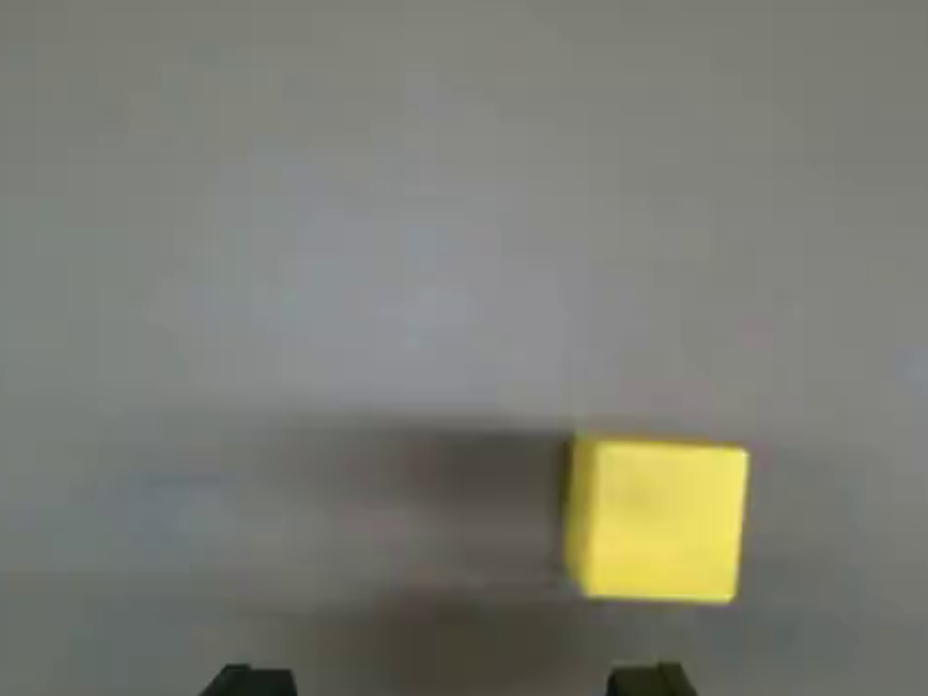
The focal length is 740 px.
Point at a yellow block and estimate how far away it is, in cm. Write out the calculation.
Position in the image: (654, 518)
Edges: (648, 600), (661, 439)
Size in pixels = sqrt((661 - 648)^2 + (600 - 439)^2) = 162 px
True size ≈ 5.0 cm
Distance = focal length * true size / size in pixels = 740 * 5.0 / 162 = 22.8 cm
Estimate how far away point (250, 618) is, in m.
0.271
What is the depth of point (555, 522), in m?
0.276
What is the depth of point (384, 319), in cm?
26.5
